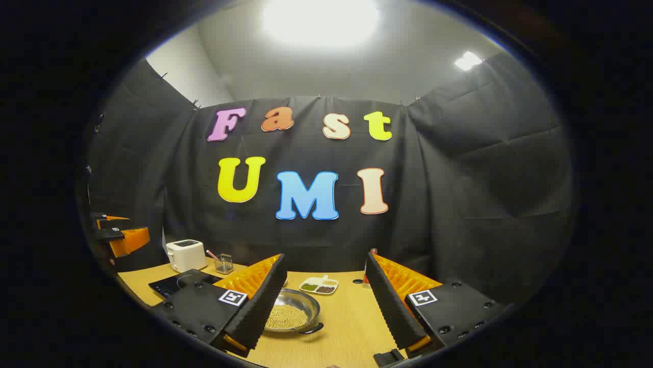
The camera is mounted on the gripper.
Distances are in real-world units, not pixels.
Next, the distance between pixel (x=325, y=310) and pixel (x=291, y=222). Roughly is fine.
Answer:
586 millimetres.
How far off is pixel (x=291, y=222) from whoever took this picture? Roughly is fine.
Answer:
914 millimetres.
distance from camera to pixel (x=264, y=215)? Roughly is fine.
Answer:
911 millimetres.
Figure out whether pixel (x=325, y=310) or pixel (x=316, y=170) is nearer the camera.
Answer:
Pixel (x=325, y=310).
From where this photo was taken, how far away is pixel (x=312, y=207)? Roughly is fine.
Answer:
943 millimetres.
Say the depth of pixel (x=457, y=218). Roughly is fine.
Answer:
627 millimetres.
